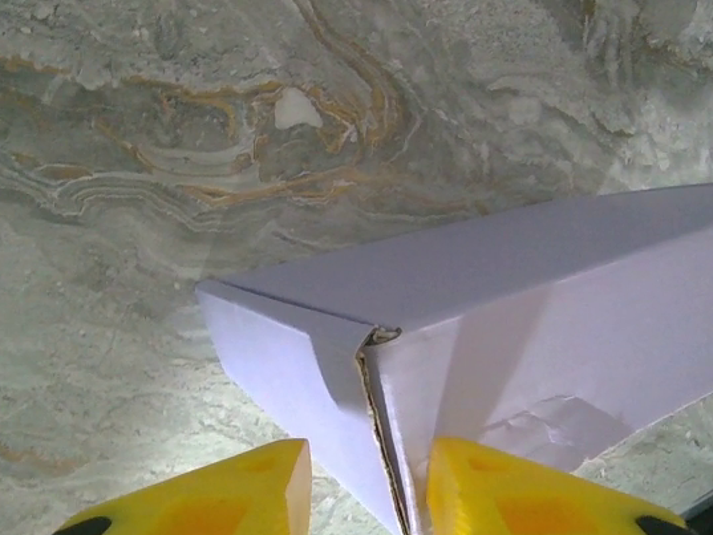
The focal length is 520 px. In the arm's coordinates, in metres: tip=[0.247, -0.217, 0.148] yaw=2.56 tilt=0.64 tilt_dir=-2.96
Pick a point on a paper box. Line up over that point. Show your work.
Paper box: pixel (567, 298)
Where the gripper would land: (250, 379)
Gap right in the picture ≈ 0.051 m
Gap up in the picture ≈ 0.029 m
Picture right, in the arm's axes = (cos(yaw), sin(yaw)) = (cos(2.56), sin(2.56)) = (-0.836, 0.549)
Picture up, in the arm's axes = (-sin(yaw), cos(yaw)) = (-0.549, -0.836)
Move = gap right · picture right + gap up · picture up = 0.051 · (-0.836, 0.549) + 0.029 · (-0.549, -0.836) = (-0.059, 0.004) m
Target = tip + move = (0.247, -0.217) + (-0.059, 0.004) = (0.188, -0.213) m
Length of the move = √((-0.059)² + 0.004²) = 0.059 m
Lined up to begin with (within 0.02 m)? 0.059 ≥ 0.02, so no
